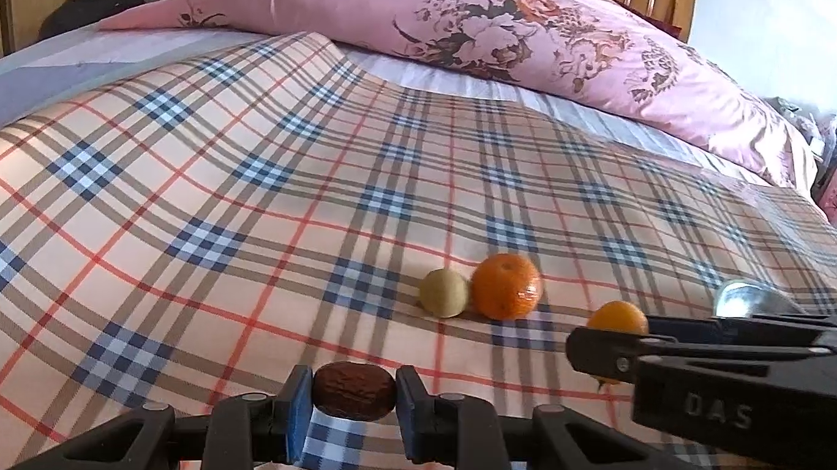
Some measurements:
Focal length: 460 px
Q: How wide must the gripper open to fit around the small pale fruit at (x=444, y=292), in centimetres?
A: 2.8 centimetres wide.
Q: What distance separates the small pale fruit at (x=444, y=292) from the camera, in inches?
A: 9.8 inches or so.
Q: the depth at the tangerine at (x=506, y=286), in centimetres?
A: Roughly 24.8 centimetres from the viewpoint.
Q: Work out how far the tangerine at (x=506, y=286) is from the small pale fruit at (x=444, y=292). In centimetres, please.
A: Close to 3.5 centimetres.
